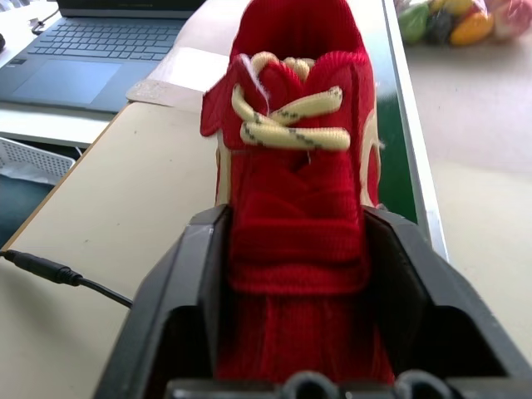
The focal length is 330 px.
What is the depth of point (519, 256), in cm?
18.0
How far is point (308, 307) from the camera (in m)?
0.076
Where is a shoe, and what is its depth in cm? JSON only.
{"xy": [293, 120], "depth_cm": 8.9}
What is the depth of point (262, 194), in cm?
8.7
